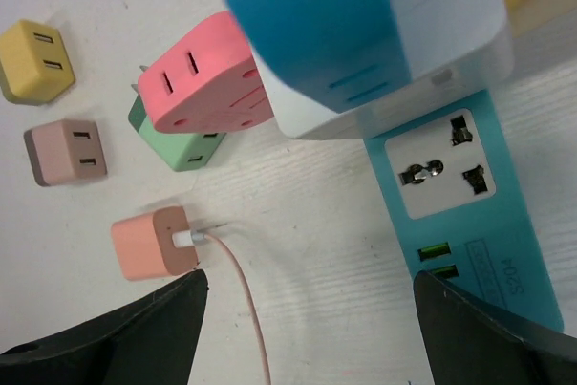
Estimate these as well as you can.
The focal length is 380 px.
**Check the distance from my fingertips to the teal socket block at 185,152. A rough figure will do.**
about 0.11 m

**Check the distance from my fingertips to the yellow plug at 36,74. A rough figure will do.**
about 0.23 m

